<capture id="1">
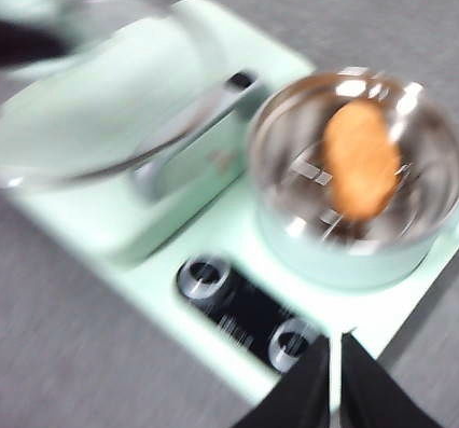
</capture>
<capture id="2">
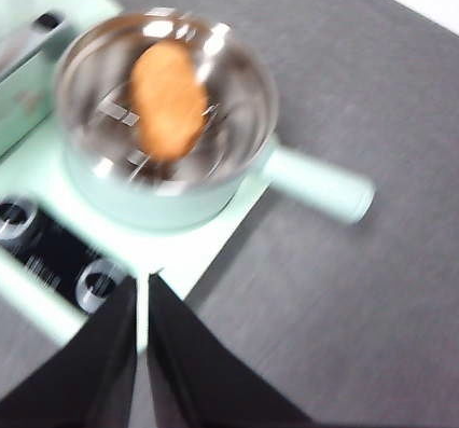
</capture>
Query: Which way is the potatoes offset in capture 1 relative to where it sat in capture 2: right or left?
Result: Right
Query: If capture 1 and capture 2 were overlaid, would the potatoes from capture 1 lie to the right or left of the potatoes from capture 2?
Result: Right
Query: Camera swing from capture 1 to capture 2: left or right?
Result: Right
